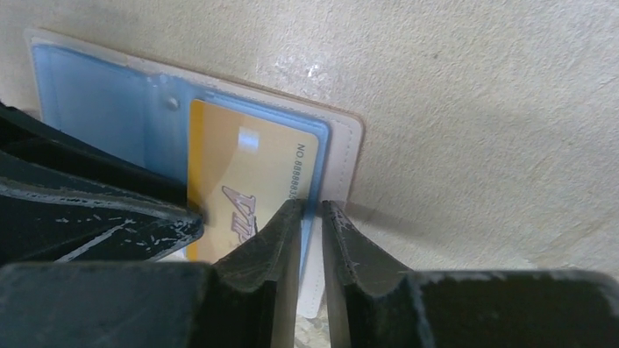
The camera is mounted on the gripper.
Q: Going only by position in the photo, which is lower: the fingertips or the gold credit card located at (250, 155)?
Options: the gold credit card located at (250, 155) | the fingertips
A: the fingertips
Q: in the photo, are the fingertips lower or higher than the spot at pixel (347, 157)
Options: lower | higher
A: lower
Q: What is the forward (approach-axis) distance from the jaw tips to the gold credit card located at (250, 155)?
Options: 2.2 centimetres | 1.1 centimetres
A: 2.2 centimetres
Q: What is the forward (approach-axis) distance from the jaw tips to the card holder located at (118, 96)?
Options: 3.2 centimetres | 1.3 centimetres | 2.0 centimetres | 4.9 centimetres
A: 4.9 centimetres
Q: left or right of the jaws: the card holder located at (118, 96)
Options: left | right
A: left
